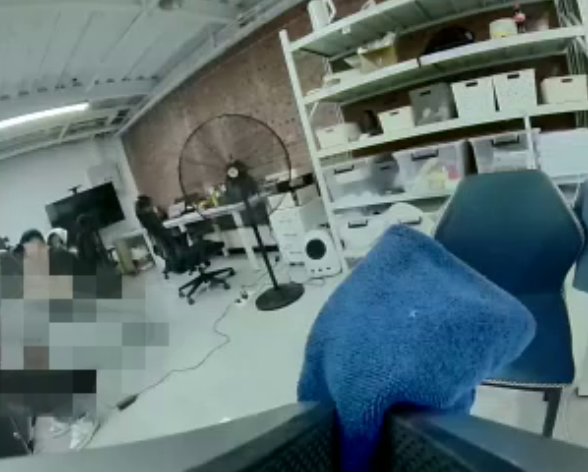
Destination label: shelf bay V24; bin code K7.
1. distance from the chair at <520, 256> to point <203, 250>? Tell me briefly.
I'd say 2819 mm.
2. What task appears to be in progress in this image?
A gripper appears to be holding up a piece of fabric.
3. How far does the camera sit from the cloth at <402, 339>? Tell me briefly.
Around 98 mm.
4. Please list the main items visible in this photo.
Blue cloth, chairs, shelving, storage boxes, standing fan, desk, monitor
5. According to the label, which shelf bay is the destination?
Shelf bay V24
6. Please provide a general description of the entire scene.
The photo shows an indoor workspace with a pale floor, a brick wall and a white ceiling. A blue cloth is held between dark gripper jaws in the foreground, with a dark chair close behind it. Farther back are shelves of storage boxes, a large standing fan, a desk and an office chair, while part of the left side is pixelated.
